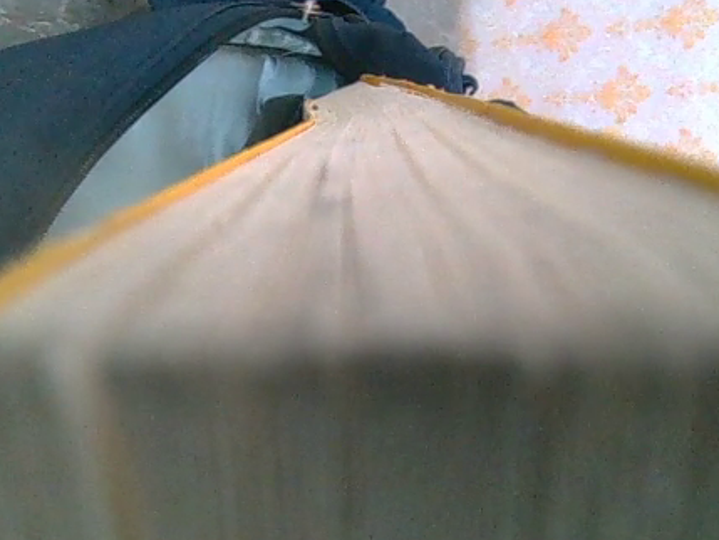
Q: What's the depth of the spot at pixel x=659, y=37 in this frame? No need to be exact.
A: Looks like 0.68 m.
Q: What's the distance to the spot at pixel x=575, y=42 from the camera position? No need to be exact.
A: Approximately 0.72 m.
Q: The spot at pixel x=84, y=25 from the spot at pixel x=562, y=119, distance? No need to be exact.
A: My estimate is 0.56 m.
Q: Roughly how far is the spot at pixel x=687, y=151 from the spot at pixel x=714, y=0 in the actual scene? No need to be exact.
A: About 0.15 m.
Q: Find the depth of the spot at pixel x=714, y=0. No need to be exact.
A: Estimated at 0.66 m.
Q: What depth would a depth sensor at the camera report for the spot at pixel x=687, y=151? No need to be exact.
A: 0.66 m.
Q: How far away from the viewer does the spot at pixel x=545, y=71 sit? No need to be exact.
A: 0.73 m from the camera.
Q: what is distance of the spot at pixel x=84, y=25 to the camera
No need to be exact.
A: It's about 0.27 m away.
